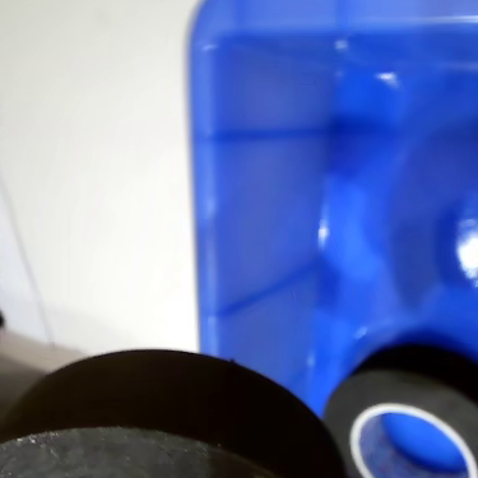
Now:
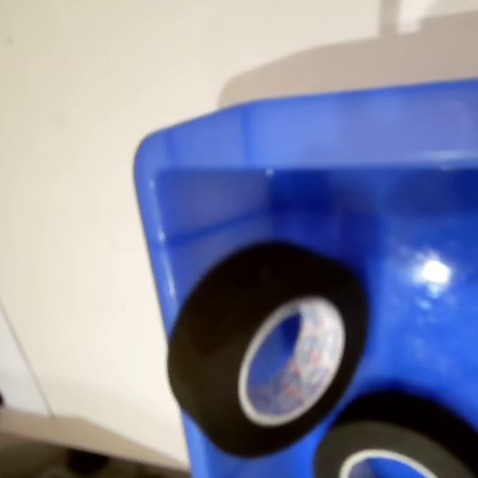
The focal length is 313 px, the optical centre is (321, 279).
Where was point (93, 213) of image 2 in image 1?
[121, 131]
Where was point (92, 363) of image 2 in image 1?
[98, 296]
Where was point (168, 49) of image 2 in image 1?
out of view
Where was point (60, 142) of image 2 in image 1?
[96, 46]
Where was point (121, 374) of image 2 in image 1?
[127, 312]
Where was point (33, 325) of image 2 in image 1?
[44, 248]
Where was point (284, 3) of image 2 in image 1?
out of view
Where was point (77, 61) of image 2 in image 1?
out of view
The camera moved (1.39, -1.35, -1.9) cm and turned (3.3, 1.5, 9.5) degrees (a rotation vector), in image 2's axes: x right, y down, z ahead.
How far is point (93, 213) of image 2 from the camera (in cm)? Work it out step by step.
In image 1: (121, 131)
Lens distortion: small
Without the rotation = (121, 131) rotated by (-3.3, -1.5, -9.5) degrees = (94, 185)
Disparity in y = 185 - 213 = -28 px
Pixels from centre = 185 - 279 = -94 px
Depth = (focal length * move down - pixels from centre * move ahead) / disparity = (313 * (-1.35) - (-94) * (-1.9)) / (-28) = (-422.55 - 178.6) / (-28) = -601.15 / (-28) = 21.5 cm
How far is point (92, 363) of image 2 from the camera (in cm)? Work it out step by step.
In image 1: (98, 296)
Lens distortion: small
Without the rotation = (98, 296) rotated by (-3.3, -1.5, -9.5) degrees = (91, 353)
Disparity in y = 353 - 363 = -10 px
Pixels from centre = 353 - 279 = 74 px
Depth = (focal length * move down - pixels from centre * move ahead) / disparity = (313 * (-1.35) - 74 * (-1.9)) / (-10) = (-422.55 - (-140.6)) / (-10) = -281.95 / (-10) = 28.2 cm
